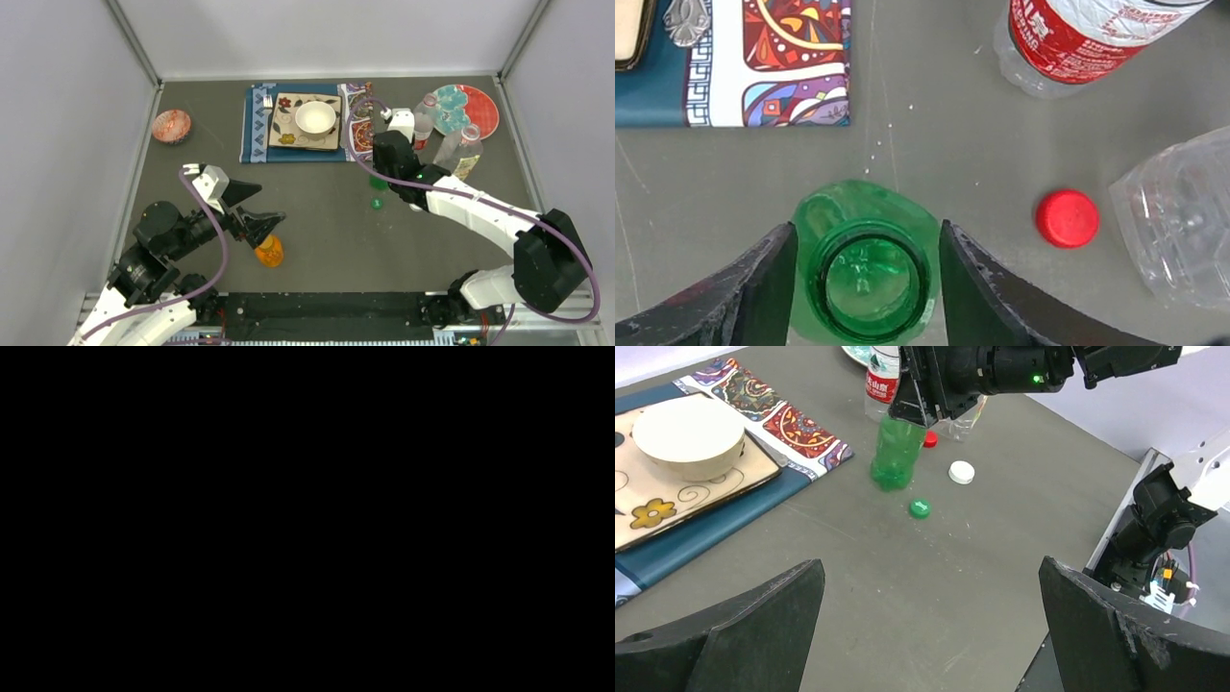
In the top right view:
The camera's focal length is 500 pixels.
Checking: how far is the red cap at pixel (1069, 218) from my camera right now?
(A) 15.7 inches
(B) 10.6 inches
(C) 7.1 inches
(D) 23.4 inches
B
How wide is the red cap at pixel (1069, 218) from the gripper's point of view?
(A) 2.6 inches
(B) 1.3 inches
(C) 0.7 inches
(D) 0.3 inches
B
